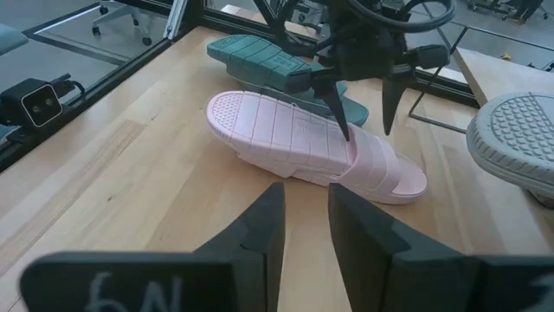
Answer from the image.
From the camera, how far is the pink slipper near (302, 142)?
roughly 35.6 cm
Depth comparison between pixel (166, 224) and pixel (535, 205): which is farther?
pixel (535, 205)
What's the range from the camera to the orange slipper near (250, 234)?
no orange slipper in this image
